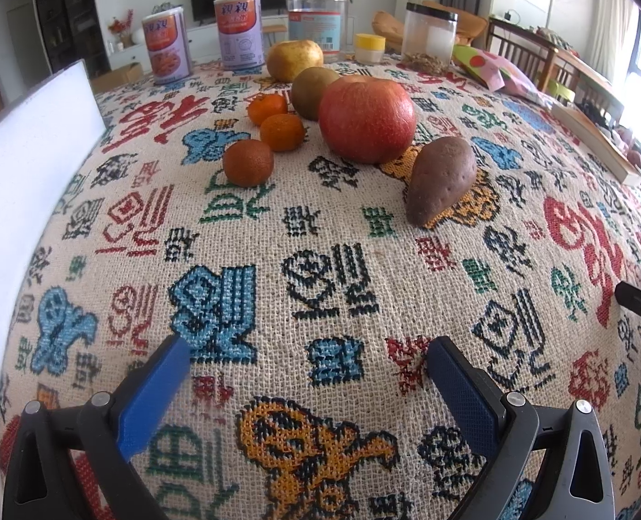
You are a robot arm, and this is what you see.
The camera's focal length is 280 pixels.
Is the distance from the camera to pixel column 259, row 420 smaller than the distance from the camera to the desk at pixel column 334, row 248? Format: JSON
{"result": true}
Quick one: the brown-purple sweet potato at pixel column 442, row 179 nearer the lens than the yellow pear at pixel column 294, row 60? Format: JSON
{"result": true}
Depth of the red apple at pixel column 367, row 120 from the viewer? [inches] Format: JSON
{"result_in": 6.0}
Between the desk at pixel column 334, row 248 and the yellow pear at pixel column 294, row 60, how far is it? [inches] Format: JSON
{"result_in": 9.6}
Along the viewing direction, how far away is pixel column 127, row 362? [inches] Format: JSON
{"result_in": 4.0}
